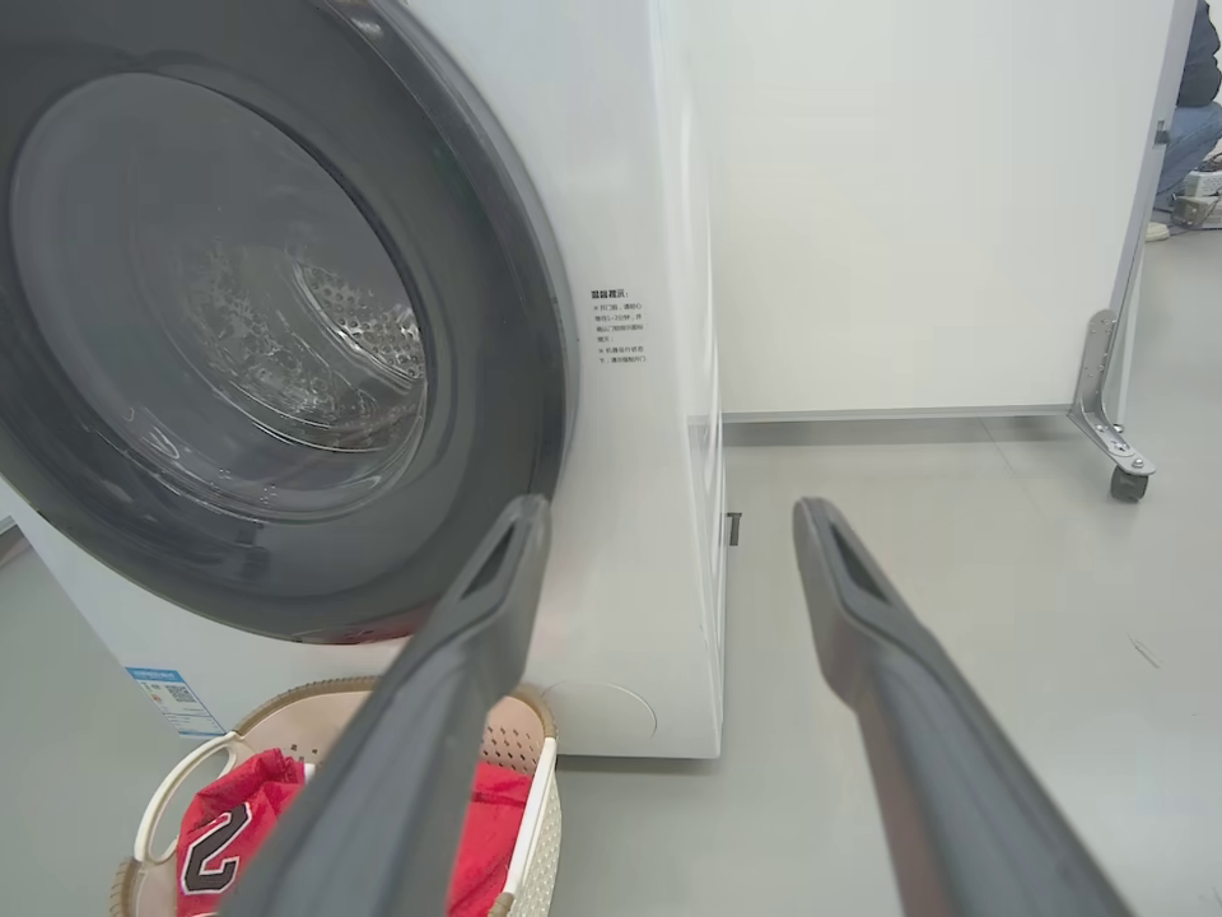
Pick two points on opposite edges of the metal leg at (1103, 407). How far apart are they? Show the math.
Real size ≈ 24.6 cm
Edges: (1086, 338), (1127, 501)
Size in pixels = √((1127 - 1086)² + (501 - 338)²) = 168 px
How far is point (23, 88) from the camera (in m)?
0.280
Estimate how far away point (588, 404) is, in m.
0.373
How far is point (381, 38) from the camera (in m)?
0.249
